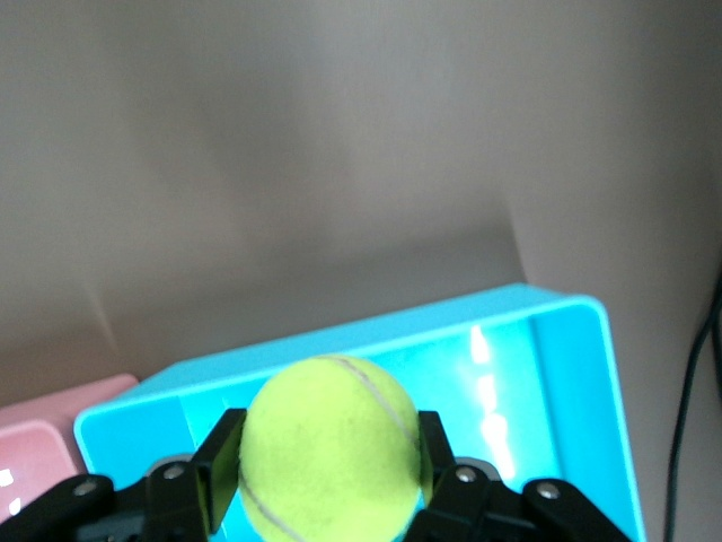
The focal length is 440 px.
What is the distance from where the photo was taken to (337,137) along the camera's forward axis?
1.071 ft

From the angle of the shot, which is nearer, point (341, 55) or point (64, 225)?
point (341, 55)

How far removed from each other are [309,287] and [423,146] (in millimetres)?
139

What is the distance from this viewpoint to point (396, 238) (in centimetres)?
33.7

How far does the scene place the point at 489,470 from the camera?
0.13 m

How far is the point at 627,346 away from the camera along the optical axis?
343 millimetres

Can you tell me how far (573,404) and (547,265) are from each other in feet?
0.34

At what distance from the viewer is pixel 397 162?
32.7 cm

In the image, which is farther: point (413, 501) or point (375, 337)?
point (375, 337)

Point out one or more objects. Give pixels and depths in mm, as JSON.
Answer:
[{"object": "ball", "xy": [328, 446], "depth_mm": 129}]

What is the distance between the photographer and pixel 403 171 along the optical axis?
328mm

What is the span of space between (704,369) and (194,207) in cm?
42.2

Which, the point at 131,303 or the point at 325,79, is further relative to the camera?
the point at 131,303

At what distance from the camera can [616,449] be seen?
10.00 inches

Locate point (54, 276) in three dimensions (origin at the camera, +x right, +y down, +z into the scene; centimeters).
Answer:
(-25.1, 0.3, 35.1)

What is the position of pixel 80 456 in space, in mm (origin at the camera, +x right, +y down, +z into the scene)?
(-178, 115, 271)

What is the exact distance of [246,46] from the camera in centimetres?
31.9

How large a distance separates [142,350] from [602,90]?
1.342ft
